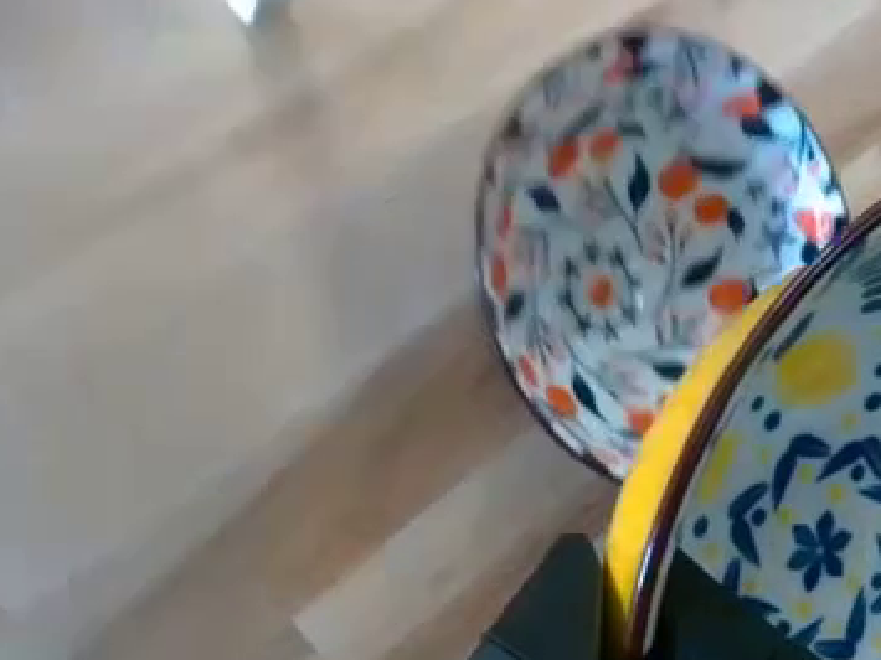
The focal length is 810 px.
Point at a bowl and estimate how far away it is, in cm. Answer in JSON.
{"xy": [656, 189], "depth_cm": 25.0}
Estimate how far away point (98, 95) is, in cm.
19.8
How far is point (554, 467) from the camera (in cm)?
25.7
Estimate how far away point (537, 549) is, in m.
0.26
